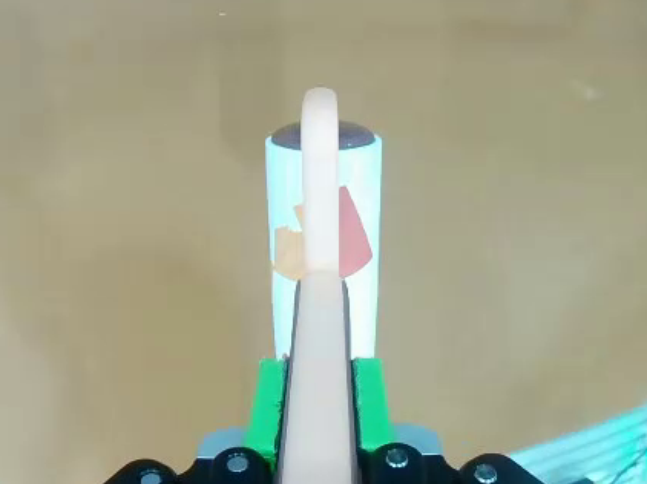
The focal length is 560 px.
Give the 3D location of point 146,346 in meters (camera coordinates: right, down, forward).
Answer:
(-0.137, 0.081, 0.410)

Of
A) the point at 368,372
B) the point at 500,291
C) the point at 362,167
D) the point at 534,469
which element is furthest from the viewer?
the point at 534,469

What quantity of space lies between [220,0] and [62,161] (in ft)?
0.531

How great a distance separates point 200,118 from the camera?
38.6 cm

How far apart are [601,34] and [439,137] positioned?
8.35 inches

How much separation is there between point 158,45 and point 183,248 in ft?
0.492

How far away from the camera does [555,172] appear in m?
0.483

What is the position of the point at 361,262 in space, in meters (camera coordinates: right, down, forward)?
(0.013, 0.007, 0.190)

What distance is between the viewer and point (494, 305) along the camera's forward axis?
495 millimetres

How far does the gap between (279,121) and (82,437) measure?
11.91 inches

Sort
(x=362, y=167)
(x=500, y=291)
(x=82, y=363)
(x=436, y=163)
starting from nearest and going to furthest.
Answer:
1. (x=362, y=167)
2. (x=82, y=363)
3. (x=436, y=163)
4. (x=500, y=291)

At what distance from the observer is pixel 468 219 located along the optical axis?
1.532 feet

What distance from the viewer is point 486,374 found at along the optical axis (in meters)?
0.511

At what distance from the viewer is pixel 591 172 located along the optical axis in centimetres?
49.5

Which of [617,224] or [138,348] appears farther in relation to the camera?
[617,224]

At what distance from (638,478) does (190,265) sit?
32.31 inches

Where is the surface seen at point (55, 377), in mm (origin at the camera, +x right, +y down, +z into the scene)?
(-210, 107, 394)

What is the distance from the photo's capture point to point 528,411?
0.540m

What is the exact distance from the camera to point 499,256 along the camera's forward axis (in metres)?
0.484

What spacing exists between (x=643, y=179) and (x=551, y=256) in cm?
14.5

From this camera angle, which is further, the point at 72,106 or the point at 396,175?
the point at 396,175

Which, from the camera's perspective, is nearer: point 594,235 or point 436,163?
point 436,163

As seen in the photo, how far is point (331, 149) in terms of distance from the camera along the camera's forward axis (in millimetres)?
157
